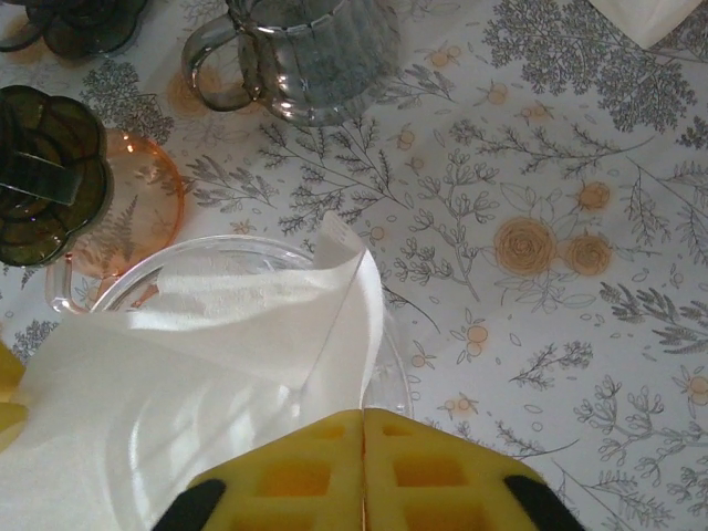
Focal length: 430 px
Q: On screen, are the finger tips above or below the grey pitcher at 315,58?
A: below
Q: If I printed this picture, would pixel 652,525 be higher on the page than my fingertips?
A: no
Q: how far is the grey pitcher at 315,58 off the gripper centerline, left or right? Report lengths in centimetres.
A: left 2.3cm
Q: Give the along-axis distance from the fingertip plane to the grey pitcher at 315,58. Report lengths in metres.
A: 0.195m
